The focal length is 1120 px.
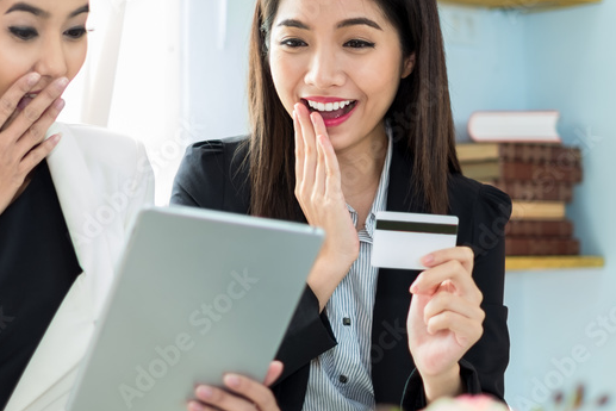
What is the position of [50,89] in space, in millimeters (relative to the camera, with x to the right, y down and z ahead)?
(-342, -154, 1476)

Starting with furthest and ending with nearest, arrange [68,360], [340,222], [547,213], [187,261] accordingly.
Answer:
[547,213] → [340,222] → [68,360] → [187,261]

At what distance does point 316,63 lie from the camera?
182 centimetres

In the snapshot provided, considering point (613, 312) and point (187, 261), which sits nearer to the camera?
point (187, 261)

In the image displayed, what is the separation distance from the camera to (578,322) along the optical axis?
3412 millimetres

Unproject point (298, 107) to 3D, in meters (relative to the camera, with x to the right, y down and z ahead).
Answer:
(-0.02, -0.16, 1.80)

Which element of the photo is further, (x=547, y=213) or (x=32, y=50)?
(x=547, y=213)

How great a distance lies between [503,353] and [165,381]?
31.4 inches

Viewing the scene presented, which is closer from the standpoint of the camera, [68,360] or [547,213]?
[68,360]

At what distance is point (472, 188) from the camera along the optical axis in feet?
6.60

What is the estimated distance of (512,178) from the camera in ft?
10.4

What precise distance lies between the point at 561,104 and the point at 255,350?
7.92 ft

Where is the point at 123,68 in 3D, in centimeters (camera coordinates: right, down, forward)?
(-45, -33, 271)

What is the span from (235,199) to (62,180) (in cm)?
41

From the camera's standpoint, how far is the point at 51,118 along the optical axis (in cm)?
149

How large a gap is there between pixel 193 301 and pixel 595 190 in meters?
2.42

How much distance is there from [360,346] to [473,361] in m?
0.18

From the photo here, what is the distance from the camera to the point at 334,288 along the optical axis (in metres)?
1.82

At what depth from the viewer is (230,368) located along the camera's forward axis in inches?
48.9

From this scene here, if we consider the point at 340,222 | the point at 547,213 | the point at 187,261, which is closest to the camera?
the point at 187,261

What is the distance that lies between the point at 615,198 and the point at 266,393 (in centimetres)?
224

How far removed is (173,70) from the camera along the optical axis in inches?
108

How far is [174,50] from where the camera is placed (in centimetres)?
274
